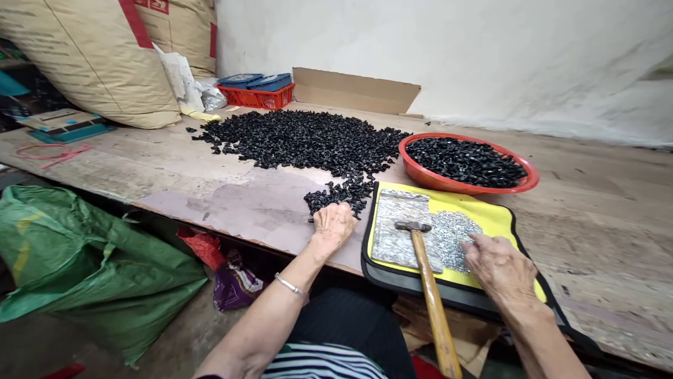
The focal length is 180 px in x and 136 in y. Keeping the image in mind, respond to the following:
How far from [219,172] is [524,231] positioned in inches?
30.32

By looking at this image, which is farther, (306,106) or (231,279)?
(306,106)

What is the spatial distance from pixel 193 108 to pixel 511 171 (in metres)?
1.182

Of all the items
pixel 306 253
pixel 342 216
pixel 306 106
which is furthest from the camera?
pixel 306 106

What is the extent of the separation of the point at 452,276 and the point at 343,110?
0.925 metres

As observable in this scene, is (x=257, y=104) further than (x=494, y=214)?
Yes

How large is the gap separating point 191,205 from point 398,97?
100.4 centimetres

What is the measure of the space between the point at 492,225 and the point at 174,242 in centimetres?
109.5

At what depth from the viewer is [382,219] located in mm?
390

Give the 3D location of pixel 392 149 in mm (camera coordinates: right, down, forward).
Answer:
(188, -181, 627)

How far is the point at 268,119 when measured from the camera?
0.712 metres

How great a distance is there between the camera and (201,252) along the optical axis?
47.3cm

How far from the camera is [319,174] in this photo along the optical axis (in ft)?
1.644

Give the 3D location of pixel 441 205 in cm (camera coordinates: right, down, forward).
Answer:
(25.5, 5.0, 46.9)

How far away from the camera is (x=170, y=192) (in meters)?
0.399

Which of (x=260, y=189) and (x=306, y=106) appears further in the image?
(x=306, y=106)

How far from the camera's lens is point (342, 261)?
0.327m

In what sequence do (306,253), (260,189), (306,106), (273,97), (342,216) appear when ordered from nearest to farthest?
(306,253), (342,216), (260,189), (273,97), (306,106)

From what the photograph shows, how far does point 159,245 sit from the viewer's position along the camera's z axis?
657mm

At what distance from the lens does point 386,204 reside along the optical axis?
426mm

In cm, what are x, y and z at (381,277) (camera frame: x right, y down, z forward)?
(7.3, 19.4, 31.5)

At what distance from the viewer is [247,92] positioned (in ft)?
2.477

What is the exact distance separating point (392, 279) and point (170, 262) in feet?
2.740
